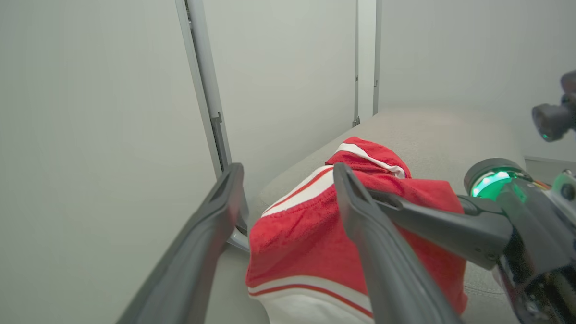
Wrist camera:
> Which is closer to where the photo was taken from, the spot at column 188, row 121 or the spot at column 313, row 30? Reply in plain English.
Looks like the spot at column 188, row 121.
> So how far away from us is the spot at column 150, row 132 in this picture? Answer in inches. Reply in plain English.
It's 23.1 inches away.
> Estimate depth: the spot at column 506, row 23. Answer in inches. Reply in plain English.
Maybe 36.1 inches.
